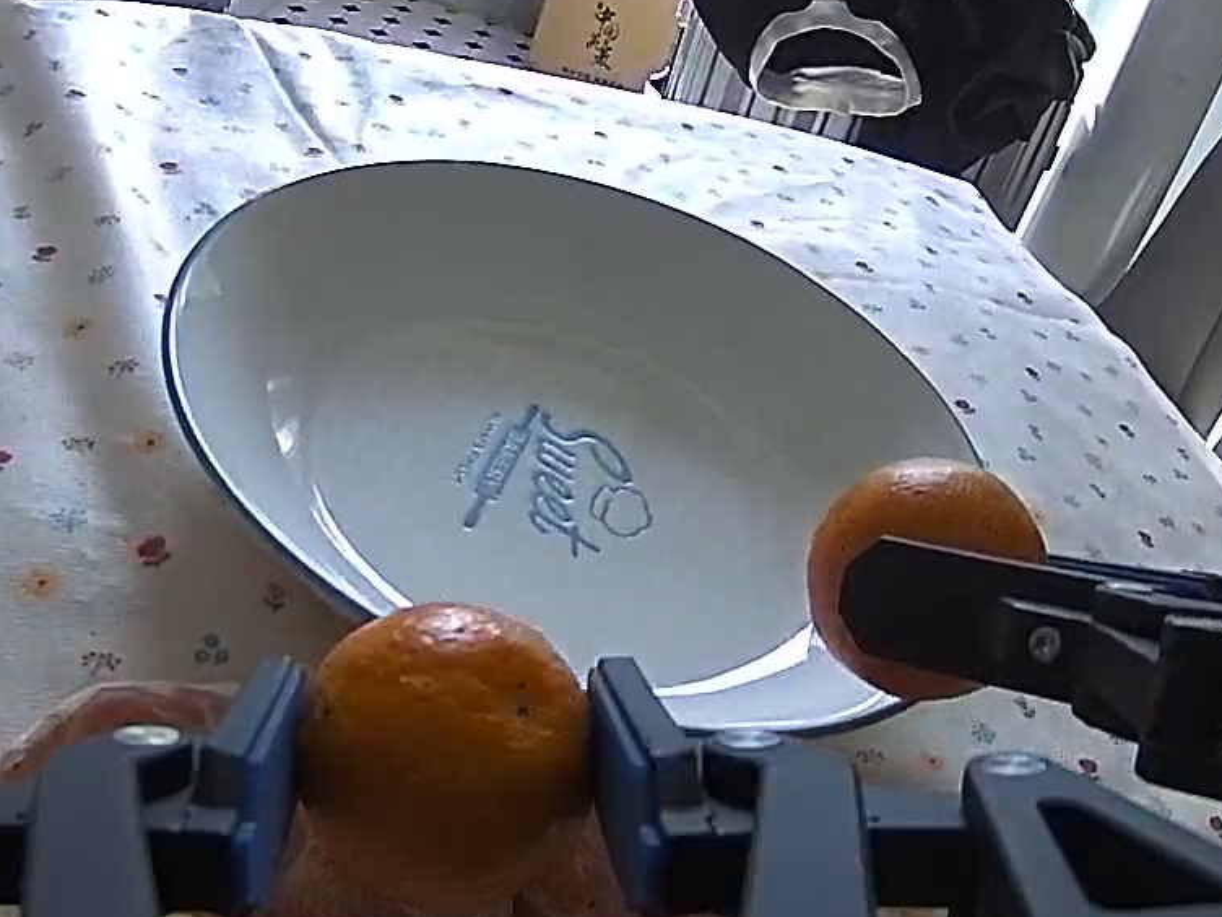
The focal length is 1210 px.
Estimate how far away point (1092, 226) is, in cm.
125.7
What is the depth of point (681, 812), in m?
0.099
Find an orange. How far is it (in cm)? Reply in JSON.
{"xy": [442, 748], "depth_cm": 12.2}
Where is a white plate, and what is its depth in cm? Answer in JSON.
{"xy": [559, 404], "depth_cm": 32.8}
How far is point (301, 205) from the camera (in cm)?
31.7
